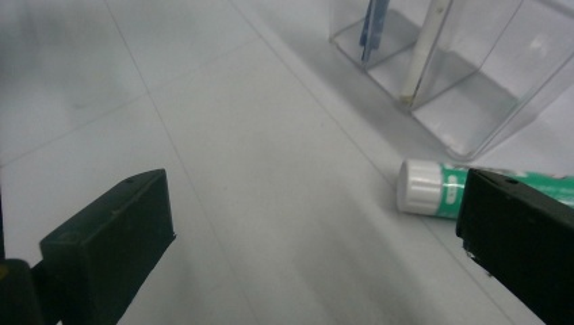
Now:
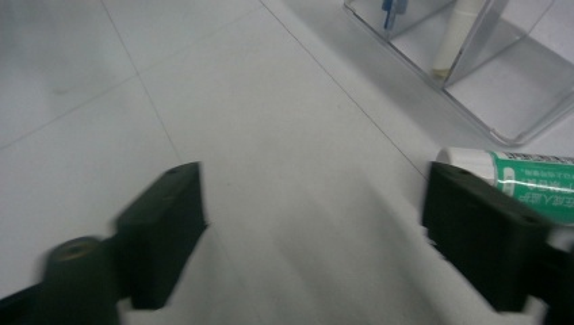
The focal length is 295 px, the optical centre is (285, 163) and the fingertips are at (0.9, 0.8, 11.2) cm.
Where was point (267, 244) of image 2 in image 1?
[256, 239]
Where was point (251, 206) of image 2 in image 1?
[244, 207]
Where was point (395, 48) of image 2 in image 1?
[371, 77]
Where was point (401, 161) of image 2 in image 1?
[372, 171]
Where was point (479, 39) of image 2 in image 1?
[434, 71]
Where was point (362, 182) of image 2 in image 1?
[339, 188]
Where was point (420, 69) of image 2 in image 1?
[391, 96]
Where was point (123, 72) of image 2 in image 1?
[136, 90]
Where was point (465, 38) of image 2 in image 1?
[422, 70]
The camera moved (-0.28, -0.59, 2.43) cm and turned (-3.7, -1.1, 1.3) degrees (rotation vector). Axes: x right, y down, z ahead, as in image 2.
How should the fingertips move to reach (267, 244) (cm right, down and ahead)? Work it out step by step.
Match in image 1: (256, 239)
Lens distortion: small
Without the rotation = (256, 239) rotated by (3.7, 1.1, -1.3) degrees = (264, 219)
Parallax in y = 219 - 244 = -25 px
Pixels from centre = 219 - 163 = 56 px
Depth = (focal length * move down - pixels from centre * move ahead) / parallax = (295 * (-0.59) - 56 * 2.43) / (-25) = (-174.05 - 136.08) / (-25) = -310.13 / (-25) = 12.4 cm
Right of the camera = (x - centre x) * depth / focal length = (267 - 285) * 12.4 / 295 = -0.8 cm
Down from the camera = (y - centre y) * depth / focal length = (244 - 163) * 12.4 / 295 = 3.4 cm
Offset = (right, down, depth) - fingertips = (-0.8, 3.4, 12.4) - (0.9, 0.8, 11.2) = (-1.7, 2.6, 1.2) cm
Between the fingers? no
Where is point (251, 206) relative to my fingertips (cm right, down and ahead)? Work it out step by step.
Match in image 1: (244, 207)
Lens distortion: small
Without the rotation = (244, 207) rotated by (3.7, 1.1, -1.3) degrees = (251, 188)
Parallax in y = 188 - 206 = -18 px
Pixels from centre = 188 - 163 = 25 px
Depth = (focal length * move down - pixels from centre * move ahead) / parallax = (295 * (-0.59) - 25 * 2.43) / (-18) = (-174.05 - 60.75) / (-18) = -234.8 / (-18) = 13.0 cm
Right of the camera = (x - centre x) * depth / focal length = (251 - 285) * 13.0 / 295 = -1.5 cm
Down from the camera = (y - centre y) * depth / focal length = (206 - 163) * 13.0 / 295 = 1.9 cm
Offset = (right, down, depth) - fingertips = (-1.5, 1.9, 13.0) - (0.9, 0.8, 11.2) = (-2.4, 1.1, 1.8) cm
Between the fingers? maybe
